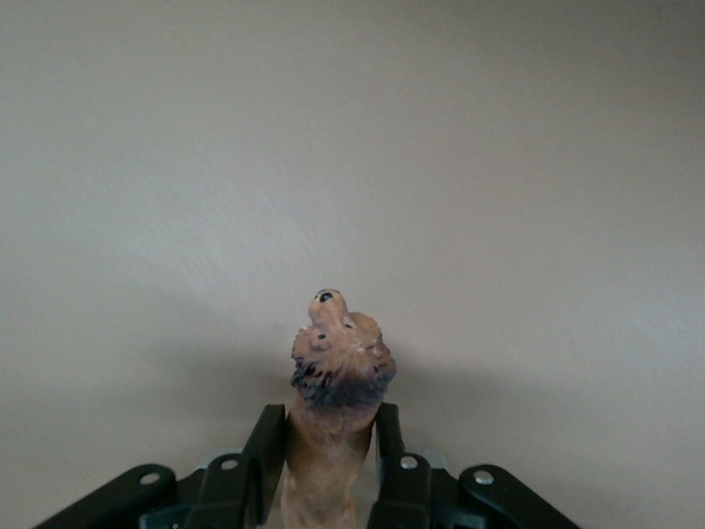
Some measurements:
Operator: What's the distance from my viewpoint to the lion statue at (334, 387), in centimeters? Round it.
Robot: 13cm
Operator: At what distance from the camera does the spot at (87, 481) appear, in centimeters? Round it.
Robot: 19cm
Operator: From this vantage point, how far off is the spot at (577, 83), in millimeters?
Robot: 232mm
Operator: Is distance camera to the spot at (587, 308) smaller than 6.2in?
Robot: no
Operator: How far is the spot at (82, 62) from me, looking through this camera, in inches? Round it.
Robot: 8in
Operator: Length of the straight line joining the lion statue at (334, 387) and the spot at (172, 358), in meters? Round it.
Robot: 0.10m
